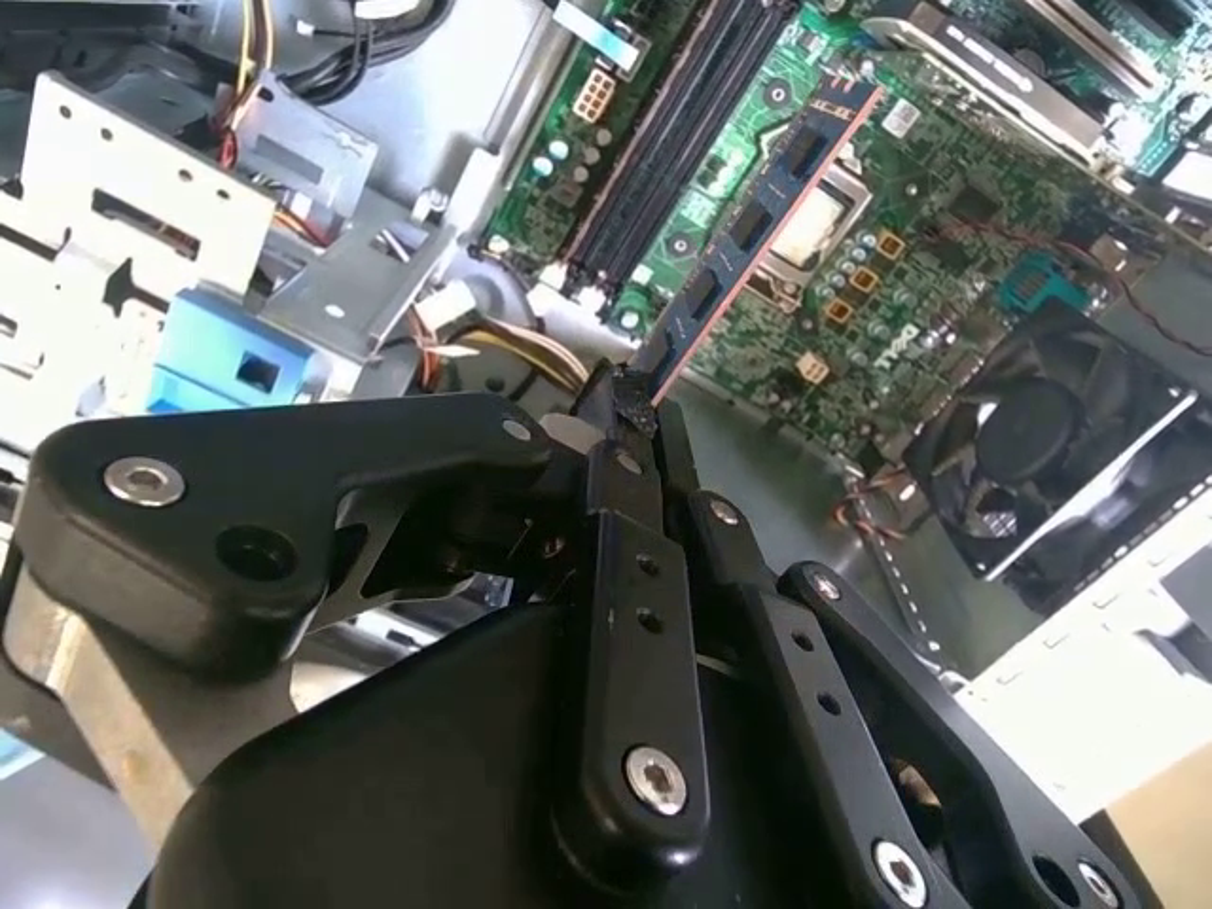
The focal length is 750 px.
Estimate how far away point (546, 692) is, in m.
0.075
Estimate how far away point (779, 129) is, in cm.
32.2
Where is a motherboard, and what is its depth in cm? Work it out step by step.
Pixel: (987, 199)
Endpoints: (487, 232), (1182, 232)
Size in pixels = 1182 - 487 = 695 px
Real size ≈ 28.3 cm
Distance from the camera = focal length × real size / size in pixels = 750 × 28.3 / 695 = 30.5 cm
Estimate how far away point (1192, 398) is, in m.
0.231
